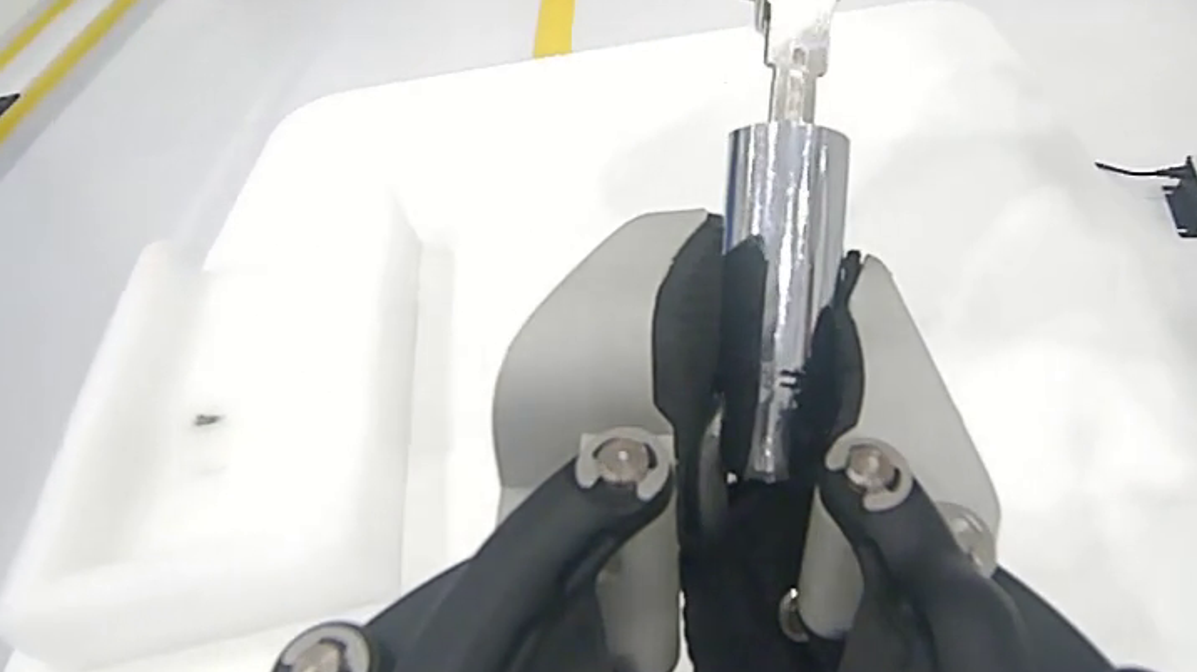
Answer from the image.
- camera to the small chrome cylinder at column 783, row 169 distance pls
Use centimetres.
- Approximately 11.5 cm
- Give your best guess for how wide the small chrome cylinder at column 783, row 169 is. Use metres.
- Approximately 0.014 m
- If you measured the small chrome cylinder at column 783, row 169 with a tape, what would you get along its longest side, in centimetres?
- Approximately 5.0 cm
